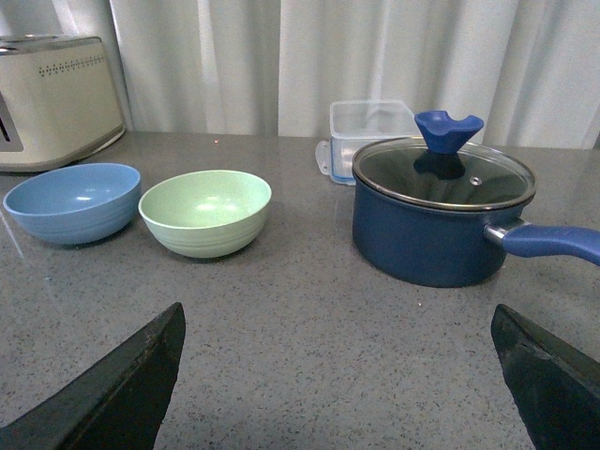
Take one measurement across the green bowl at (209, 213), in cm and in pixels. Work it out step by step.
True size ~ 12.2 cm
Edges: (141, 213), (266, 213)
Apparent size = 266 - 141 = 125 px
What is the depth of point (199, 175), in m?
0.438
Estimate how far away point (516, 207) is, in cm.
30.3
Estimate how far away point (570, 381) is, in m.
0.074
